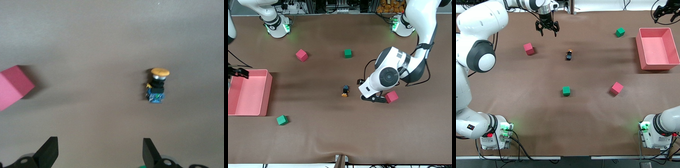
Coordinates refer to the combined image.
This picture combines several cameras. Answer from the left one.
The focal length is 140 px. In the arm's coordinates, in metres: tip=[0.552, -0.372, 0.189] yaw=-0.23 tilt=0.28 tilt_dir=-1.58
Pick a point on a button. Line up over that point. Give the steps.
Button: at (160, 72)
Going straight down, the gripper lands at: (99, 88)
Error right in the image ≈ 0.133 m
Error up in the image ≈ 0.041 m
Image right, in the arm's axes = (cos(yaw), sin(yaw)) = (cos(-0.23), sin(-0.23)) = (0.974, -0.228)
Image up, in the arm's axes = (-sin(yaw), cos(yaw)) = (0.228, 0.974)
Move = error right × image right + error up × image up = 0.133 × (0.974, -0.228) + 0.041 × (0.228, 0.974) = (0.139, 0.010) m
Target = tip + move = (0.552, -0.372) + (0.139, 0.010) = (0.691, -0.362) m
Length of the move = √(0.139² + 0.010²) = 0.139 m
Lined up to begin with (within 0.02 m)? 0.139 ≥ 0.02, so no
